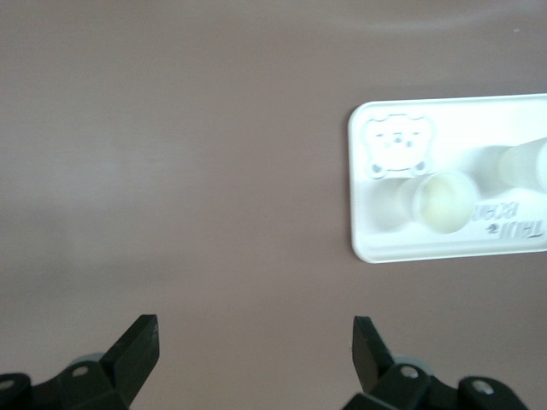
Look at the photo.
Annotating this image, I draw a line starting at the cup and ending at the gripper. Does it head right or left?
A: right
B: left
B: left
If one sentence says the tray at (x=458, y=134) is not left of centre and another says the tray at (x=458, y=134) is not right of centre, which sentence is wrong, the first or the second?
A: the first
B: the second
B: the second
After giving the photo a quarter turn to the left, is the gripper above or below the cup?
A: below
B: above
A: below
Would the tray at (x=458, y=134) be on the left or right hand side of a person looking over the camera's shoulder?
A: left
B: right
B: right
